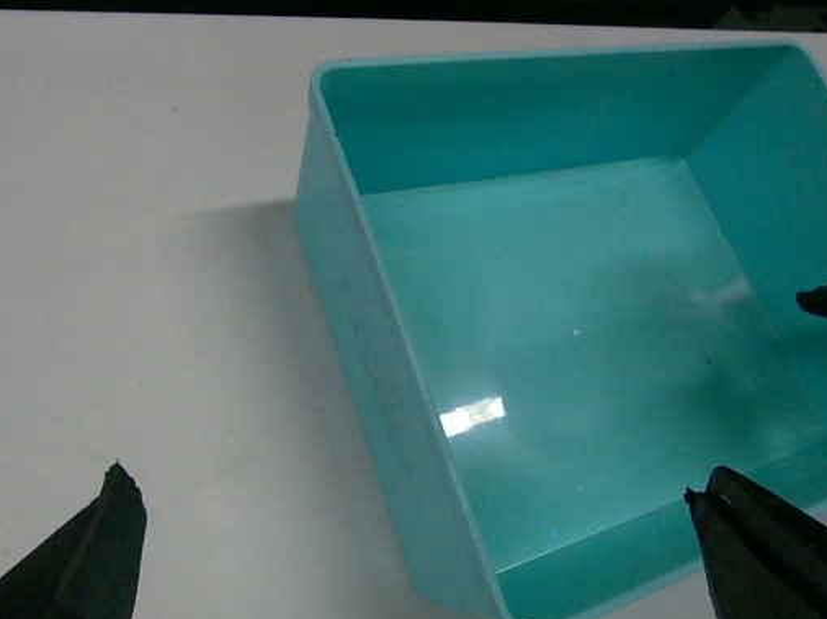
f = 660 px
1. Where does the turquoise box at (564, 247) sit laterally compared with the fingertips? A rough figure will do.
right: 5in
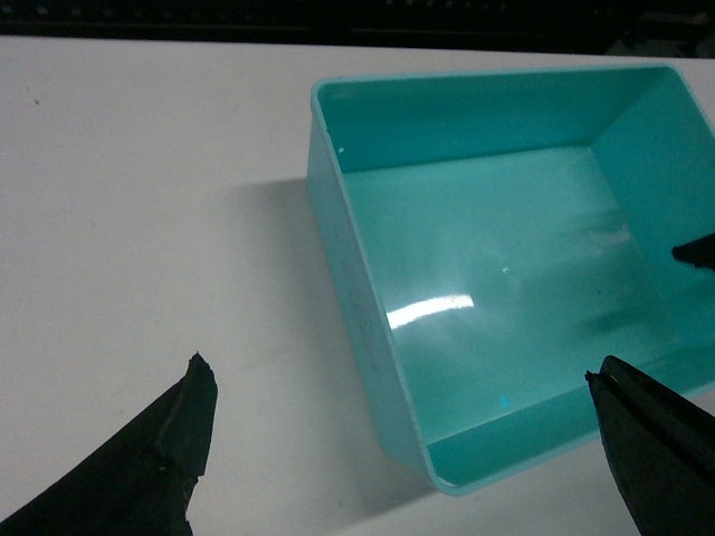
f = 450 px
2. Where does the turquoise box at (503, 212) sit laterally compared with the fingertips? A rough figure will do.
right: 4in
